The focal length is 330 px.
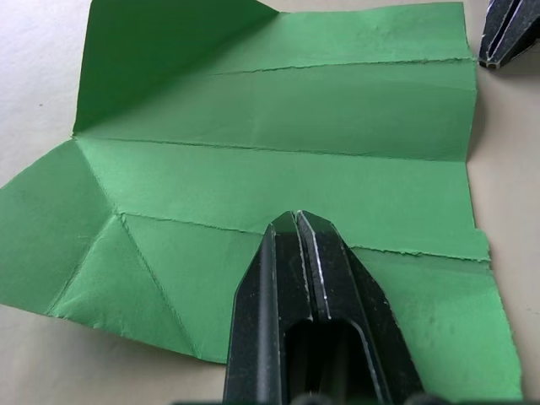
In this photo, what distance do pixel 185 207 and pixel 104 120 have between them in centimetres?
5.5

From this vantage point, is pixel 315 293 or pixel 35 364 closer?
pixel 315 293

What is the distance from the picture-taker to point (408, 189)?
0.345 ft

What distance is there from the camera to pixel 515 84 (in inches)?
4.90

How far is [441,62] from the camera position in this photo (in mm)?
128

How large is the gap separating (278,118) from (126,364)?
9.3cm

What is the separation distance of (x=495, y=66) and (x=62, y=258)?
167 millimetres

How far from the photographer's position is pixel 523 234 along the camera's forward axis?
0.09 meters

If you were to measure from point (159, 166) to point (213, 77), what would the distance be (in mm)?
46

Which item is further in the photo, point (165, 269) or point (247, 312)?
point (165, 269)

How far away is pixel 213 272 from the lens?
0.318 ft

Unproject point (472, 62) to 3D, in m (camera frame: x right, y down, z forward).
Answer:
(0.078, -0.053, 0.127)

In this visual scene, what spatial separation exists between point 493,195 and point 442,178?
0.01m

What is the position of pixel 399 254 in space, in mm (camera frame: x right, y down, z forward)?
(36, 15, 93)

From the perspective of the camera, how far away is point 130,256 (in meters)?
0.10

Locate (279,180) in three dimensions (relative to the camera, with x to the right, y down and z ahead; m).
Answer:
(0.003, -0.007, 0.115)

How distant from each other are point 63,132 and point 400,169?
0.13 metres

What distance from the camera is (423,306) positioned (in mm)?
84

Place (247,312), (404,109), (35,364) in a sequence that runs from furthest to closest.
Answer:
1. (404,109)
2. (35,364)
3. (247,312)

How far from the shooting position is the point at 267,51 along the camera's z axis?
0.14 m

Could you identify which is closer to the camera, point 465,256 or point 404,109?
point 465,256

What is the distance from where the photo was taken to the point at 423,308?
0.08 m

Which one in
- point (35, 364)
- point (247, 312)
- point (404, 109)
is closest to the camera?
point (247, 312)
